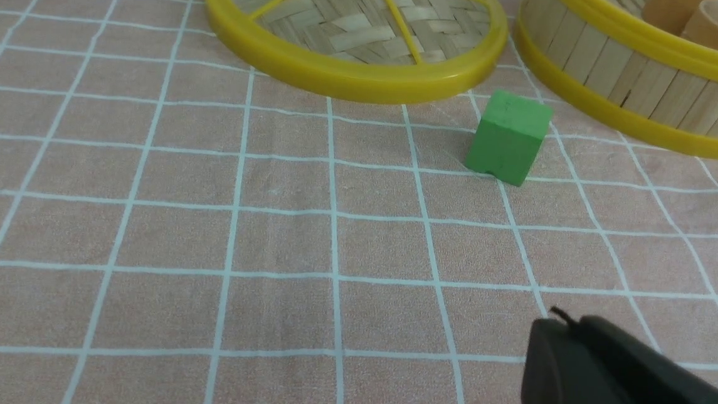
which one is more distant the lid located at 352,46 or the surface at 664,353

lid located at 352,46

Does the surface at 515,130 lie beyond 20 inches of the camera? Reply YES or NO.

NO

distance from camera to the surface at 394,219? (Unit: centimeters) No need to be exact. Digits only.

29

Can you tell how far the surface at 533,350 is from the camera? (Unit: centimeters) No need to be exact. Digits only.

11

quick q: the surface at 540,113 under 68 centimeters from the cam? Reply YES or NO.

YES

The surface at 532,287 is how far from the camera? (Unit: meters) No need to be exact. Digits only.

0.27

